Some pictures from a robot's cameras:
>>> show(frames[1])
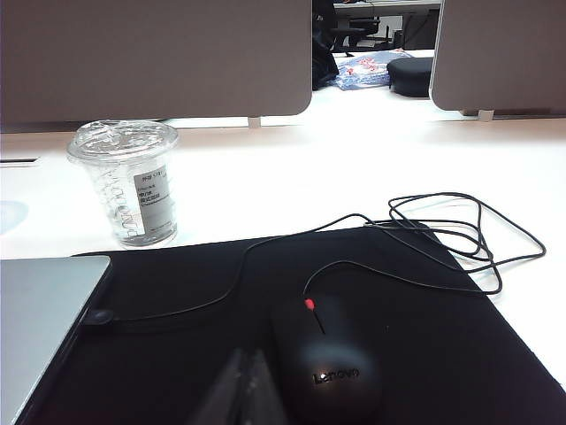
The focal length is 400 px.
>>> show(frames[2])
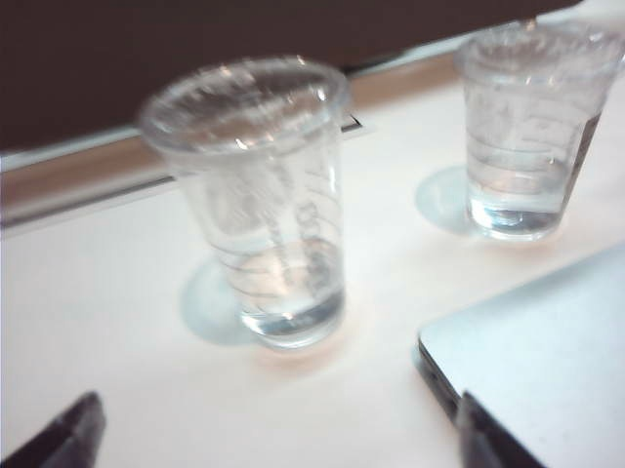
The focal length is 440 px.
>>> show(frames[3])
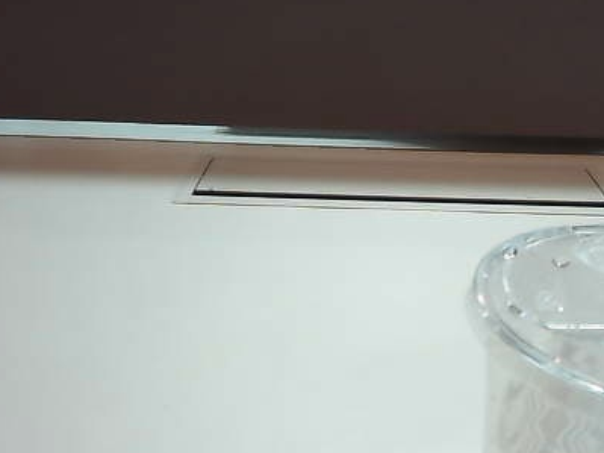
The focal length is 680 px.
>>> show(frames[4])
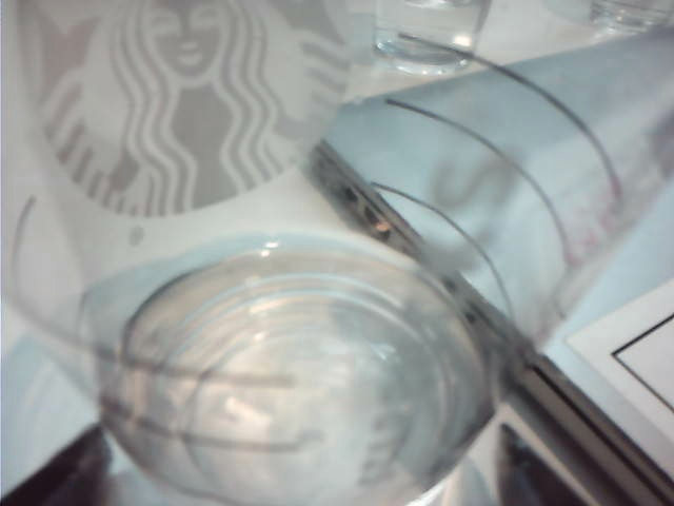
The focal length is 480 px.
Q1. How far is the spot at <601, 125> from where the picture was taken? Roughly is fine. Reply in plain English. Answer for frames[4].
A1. Judging by eye, the spot at <601, 125> is 21 cm from the camera.

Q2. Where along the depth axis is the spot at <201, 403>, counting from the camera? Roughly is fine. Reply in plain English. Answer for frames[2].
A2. The spot at <201, 403> lies at roughly 24 cm from the camera.

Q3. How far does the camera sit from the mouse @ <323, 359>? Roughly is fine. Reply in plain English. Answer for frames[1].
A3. The camera sees the mouse @ <323, 359> at a depth of 24 cm.

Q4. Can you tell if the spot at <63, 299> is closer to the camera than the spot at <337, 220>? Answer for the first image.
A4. Yes.

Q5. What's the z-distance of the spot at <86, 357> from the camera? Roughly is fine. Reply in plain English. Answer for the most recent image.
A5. Along the camera's viewing axis, the spot at <86, 357> is 13 cm out.

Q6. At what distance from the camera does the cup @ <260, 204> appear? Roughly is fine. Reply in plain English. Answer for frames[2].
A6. The camera sees the cup @ <260, 204> at a depth of 19 cm.

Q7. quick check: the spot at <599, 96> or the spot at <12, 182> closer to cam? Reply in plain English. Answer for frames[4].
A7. Checking the spot at <599, 96> against the spot at <12, 182>, the one with less depth is the spot at <12, 182>.

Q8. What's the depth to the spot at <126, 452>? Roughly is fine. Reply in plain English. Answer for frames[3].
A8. The estimated depth of the spot at <126, 452> from the camera is 34 cm.

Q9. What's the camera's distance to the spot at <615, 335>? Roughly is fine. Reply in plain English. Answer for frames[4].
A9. The camera's distance to the spot at <615, 335> comes out to 12 cm.

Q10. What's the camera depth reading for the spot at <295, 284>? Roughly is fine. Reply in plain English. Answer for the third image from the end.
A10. The estimated depth of the spot at <295, 284> from the camera is 23 cm.

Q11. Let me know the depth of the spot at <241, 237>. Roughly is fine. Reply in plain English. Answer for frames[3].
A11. The distance between the lens and the spot at <241, 237> is 55 cm.

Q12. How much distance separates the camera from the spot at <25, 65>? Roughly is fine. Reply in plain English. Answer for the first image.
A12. The camera sees the spot at <25, 65> at a depth of 64 cm.

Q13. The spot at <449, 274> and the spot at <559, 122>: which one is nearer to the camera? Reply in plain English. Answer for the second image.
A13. The nearer to the camera, of the spot at <449, 274> and the spot at <559, 122>, is the spot at <559, 122>.

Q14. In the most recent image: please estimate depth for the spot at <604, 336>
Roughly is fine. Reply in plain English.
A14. The spot at <604, 336> is at a depth of 12 cm.

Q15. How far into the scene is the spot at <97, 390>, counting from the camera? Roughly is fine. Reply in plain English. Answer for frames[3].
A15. The range from the camera to the spot at <97, 390> is 38 cm.

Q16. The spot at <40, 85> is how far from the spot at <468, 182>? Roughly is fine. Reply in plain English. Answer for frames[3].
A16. The segment joining the spot at <468, 182> and the spot at <40, 85> has a length of 43 cm.

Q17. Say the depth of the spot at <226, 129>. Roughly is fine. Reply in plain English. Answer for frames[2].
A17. Judging by eye, the spot at <226, 129> is 20 cm from the camera.

